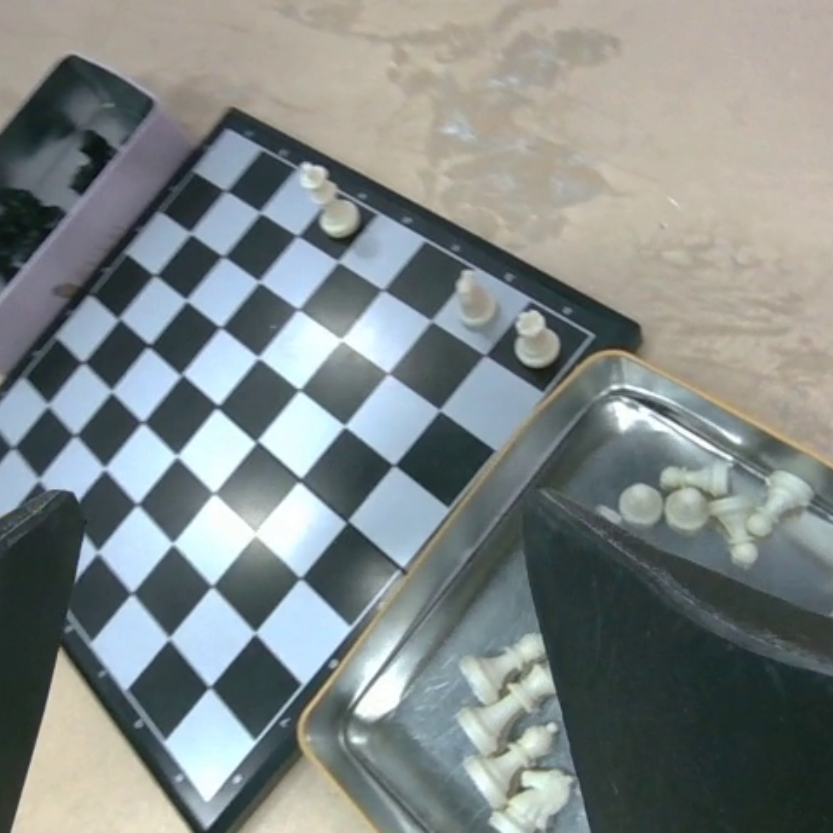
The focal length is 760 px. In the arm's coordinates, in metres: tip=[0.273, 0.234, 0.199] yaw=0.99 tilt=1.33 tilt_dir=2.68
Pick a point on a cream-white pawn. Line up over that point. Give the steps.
Cream-white pawn: at (540, 790)
Spot straight below the gripper: (492, 632)
Error right in the image ≈ 0.013 m
Error up in the image ≈ -0.058 m
Image right, in the arm's axes = (cos(yaw), sin(yaw)) = (cos(0.99), sin(0.99)) = (0.549, 0.836)
Image up, in the arm's axes = (-sin(yaw), cos(yaw)) = (-0.836, 0.549)
Move = error right × image right + error up × image up = 0.013 × (0.549, 0.836) + (-0.058) × (-0.836, 0.549) = (0.056, -0.021) m
Target = tip + move = (0.273, 0.234) + (0.056, -0.021) = (0.329, 0.213) m
Length of the move = √(0.056² + (-0.021)²) = 0.060 m
Lined up before moving (within 0.02 m)? 0.060 ≥ 0.02, so no
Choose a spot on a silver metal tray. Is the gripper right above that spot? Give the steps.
Silver metal tray: at (622, 424)
Spot straight below the gripper: (492, 632)
Error right in the image ≈ 0.061 m
Error up in the image ≈ 0.081 m
Image right, in the arm's axes = (cos(yaw), sin(yaw)) = (cos(0.99), sin(0.99)) = (0.549, 0.836)
Image up, in the arm's axes = (-sin(yaw), cos(yaw)) = (-0.836, 0.549)
Move = error right × image right + error up × image up = 0.061 × (0.549, 0.836) + 0.081 × (-0.836, 0.549) = (-0.034, 0.095) m
Target = tip + move = (0.273, 0.234) + (-0.034, 0.095) = (0.239, 0.329) m
Length of the move = √((-0.034)² + 0.095²) = 0.101 m
Lined up (within 0.02 m)? 0.101 ≥ 0.02, so no
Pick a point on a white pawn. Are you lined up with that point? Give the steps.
White pawn: at (535, 346)
Spot straight below the gripper: (492, 632)
Error right in the image ≈ 0.033 m
Error up in the image ≈ 0.112 m
Image right, in the arm's axes = (cos(yaw), sin(yaw)) = (cos(0.99), sin(0.99)) = (0.549, 0.836)
Image up, in the arm's axes = (-sin(yaw), cos(yaw)) = (-0.836, 0.549)
Move = error right × image right + error up × image up = 0.033 × (0.549, 0.836) + 0.112 × (-0.836, 0.549) = (-0.076, 0.089) m
Target = tip + move = (0.273, 0.234) + (-0.076, 0.089) = (0.197, 0.323) m
Length of the move = √((-0.076)² + 0.089²) = 0.117 m
Lined up (within 0.02 m)? 0.117 ≥ 0.02, so no
